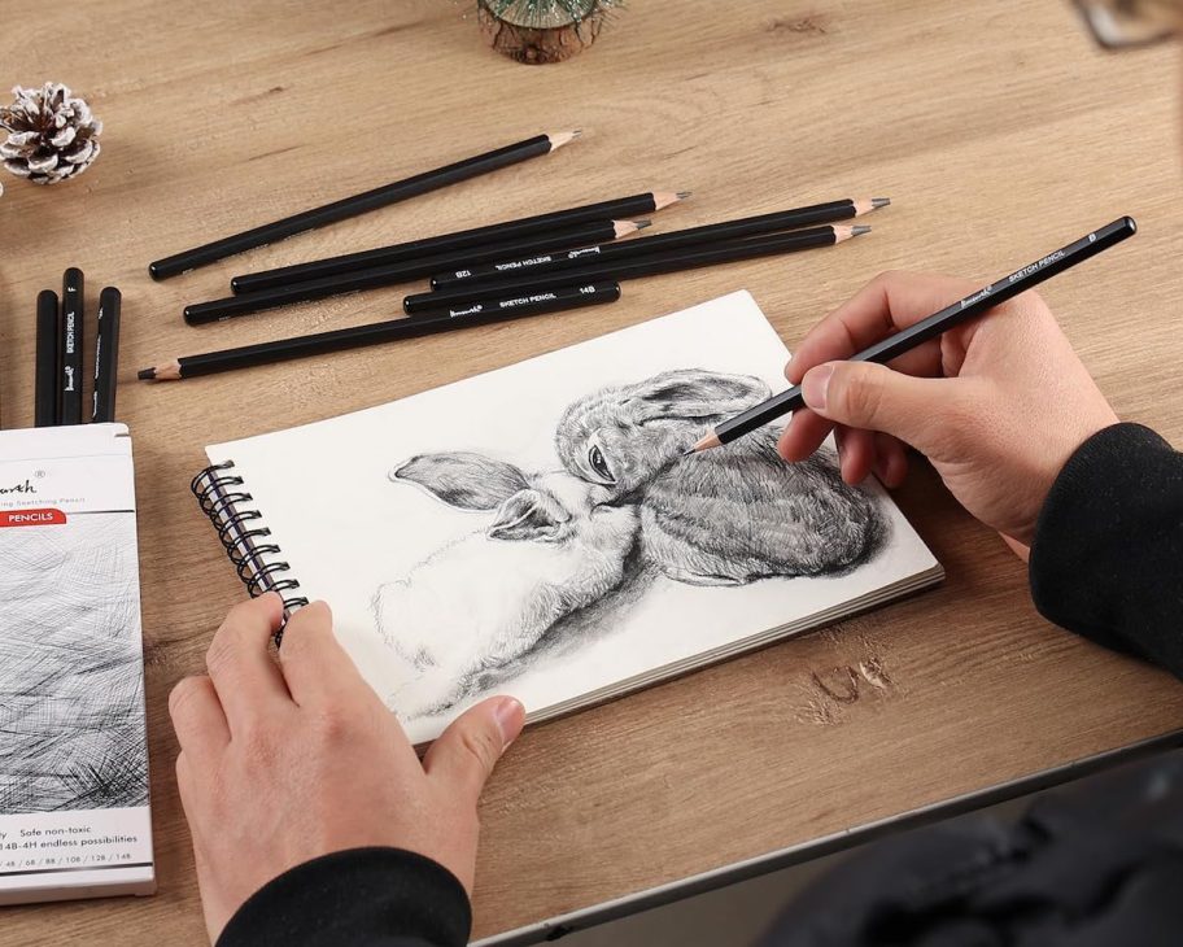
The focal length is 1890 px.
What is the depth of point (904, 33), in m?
0.80
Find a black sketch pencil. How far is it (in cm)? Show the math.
Location: (384, 332)
Opposite edges: (139, 375), (618, 289)
Apparent size = √((618 − 139)² + (375 − 289)²) = 487 px
Real size ≈ 17.5 cm
Distance from the camera = focal length × real size ÷ apparent size = 1890 × 17.5 ÷ 487 = 67.9 cm
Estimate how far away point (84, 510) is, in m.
0.62
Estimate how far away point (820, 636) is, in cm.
60.9
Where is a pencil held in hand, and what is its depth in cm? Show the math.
Location: (933, 326)
Opposite edges: (692, 450), (1135, 225)
Apparent size = √((1135 − 692)² + (450 − 225)²) = 497 px
Real size ≈ 16.6 cm
Distance from the camera = focal length × real size ÷ apparent size = 1890 × 16.6 ÷ 497 = 63.1 cm
